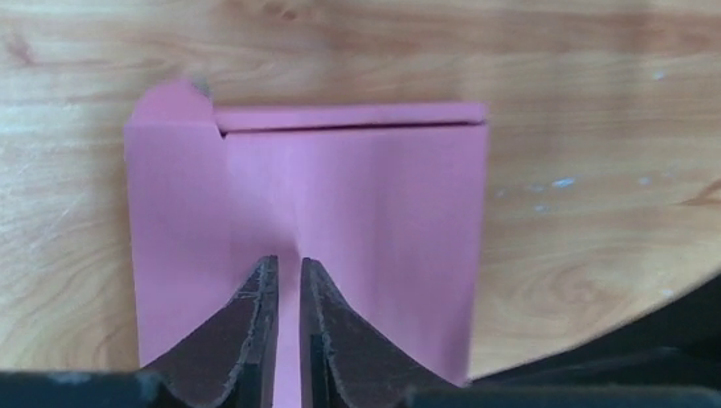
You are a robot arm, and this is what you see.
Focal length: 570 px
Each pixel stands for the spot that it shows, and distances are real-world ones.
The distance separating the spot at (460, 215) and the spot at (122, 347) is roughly 117 millimetres.
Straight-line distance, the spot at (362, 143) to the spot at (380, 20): 40 millimetres.
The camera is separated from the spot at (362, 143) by 173 millimetres.
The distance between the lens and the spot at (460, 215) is 195 millimetres.
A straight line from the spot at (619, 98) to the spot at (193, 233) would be 163 millimetres long.
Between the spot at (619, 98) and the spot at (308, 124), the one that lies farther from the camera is the spot at (619, 98).
